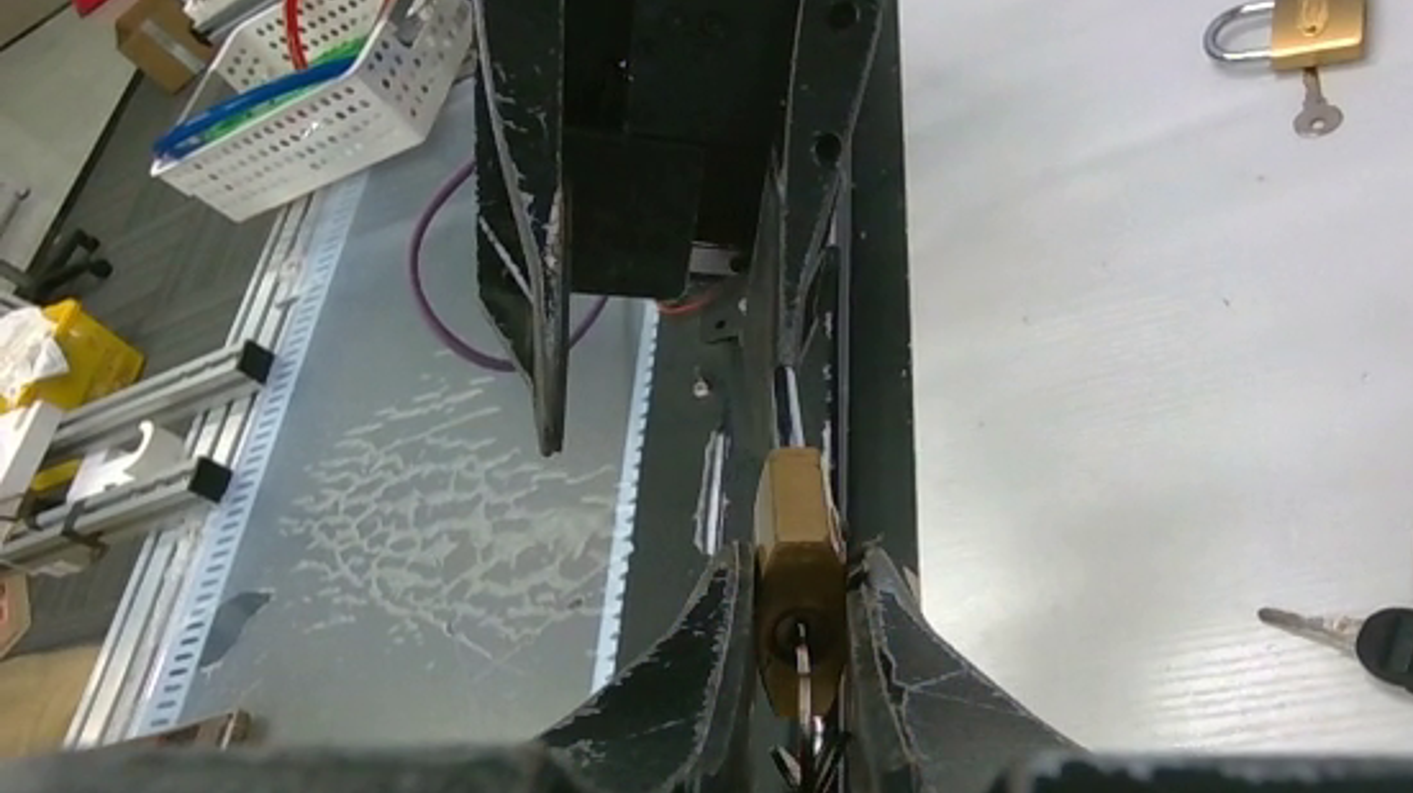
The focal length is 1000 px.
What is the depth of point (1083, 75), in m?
0.54
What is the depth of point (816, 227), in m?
0.25
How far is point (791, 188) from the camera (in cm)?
24.7
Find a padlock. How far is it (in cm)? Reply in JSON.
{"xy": [1319, 19], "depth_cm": 46.4}
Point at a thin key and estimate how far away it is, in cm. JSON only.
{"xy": [1319, 116], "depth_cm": 45.6}
